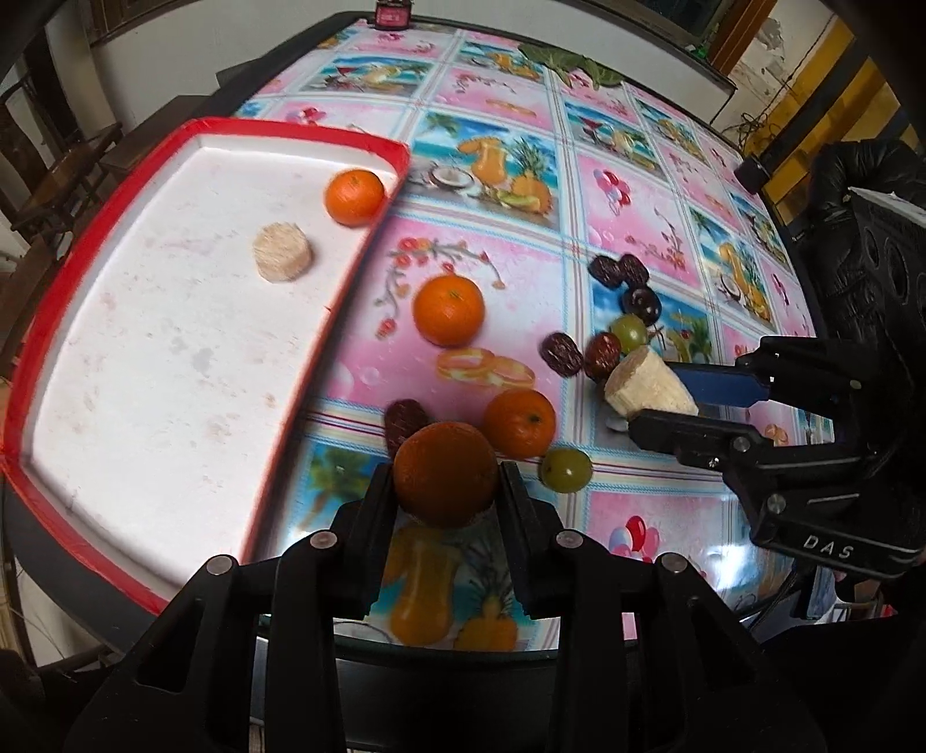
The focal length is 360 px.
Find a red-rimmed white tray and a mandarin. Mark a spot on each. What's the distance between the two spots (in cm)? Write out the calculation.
Red-rimmed white tray: pixel (165, 367), depth: about 15.0 cm
Mandarin: pixel (448, 307), depth: about 16.5 cm
Offset across the image: about 15.6 cm
Depth offset = 16.5 - 15.0 = 1.5 cm
Distance = sqrt(offset across the image^2 + depth offset^2) = sqrt(15.6^2 + 1.5^2) = 15.7 cm
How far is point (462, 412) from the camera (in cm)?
17.9
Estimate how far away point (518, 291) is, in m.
0.210
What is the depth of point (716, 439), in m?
0.098
